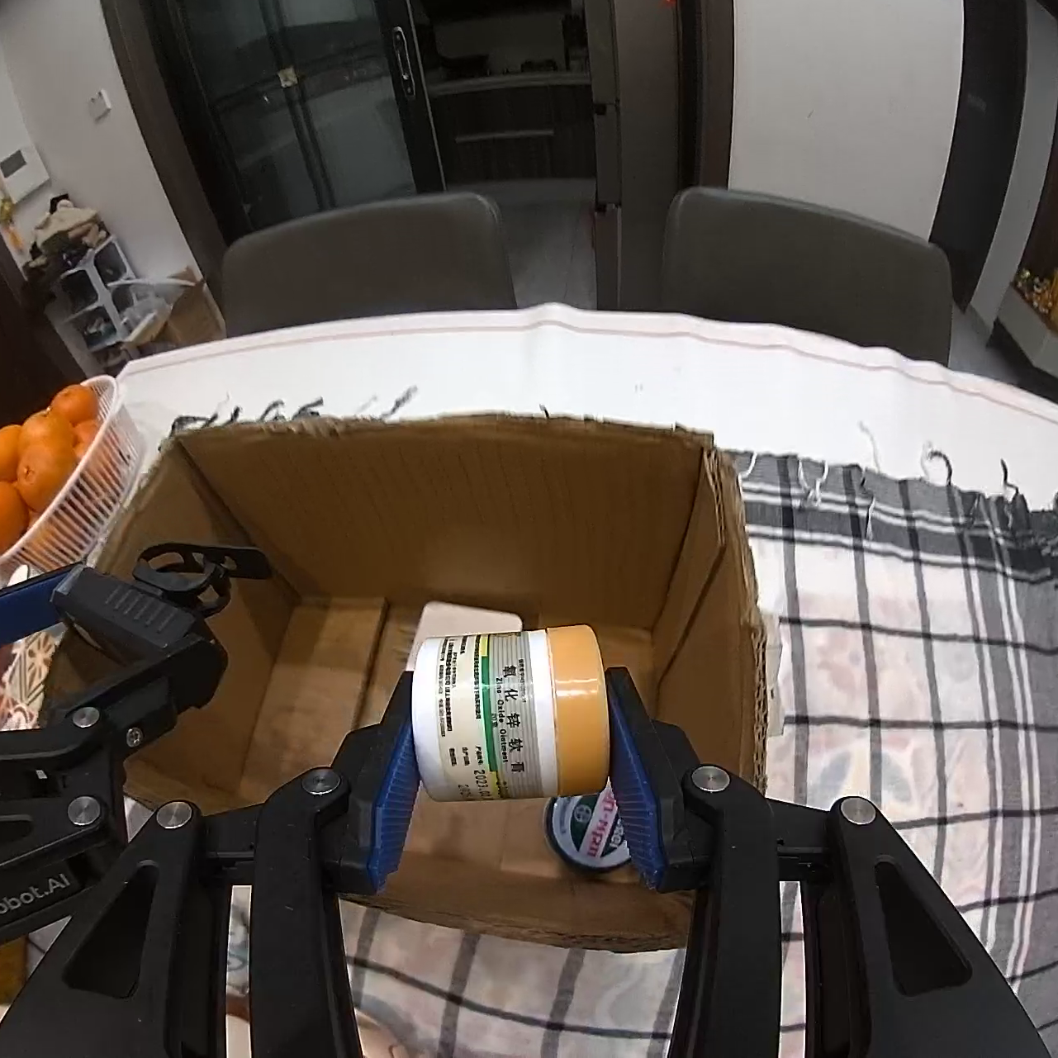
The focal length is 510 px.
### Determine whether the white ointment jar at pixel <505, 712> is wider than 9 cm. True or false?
False

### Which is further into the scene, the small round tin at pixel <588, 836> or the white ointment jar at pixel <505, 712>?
The small round tin

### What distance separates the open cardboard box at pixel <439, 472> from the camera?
18.7 cm

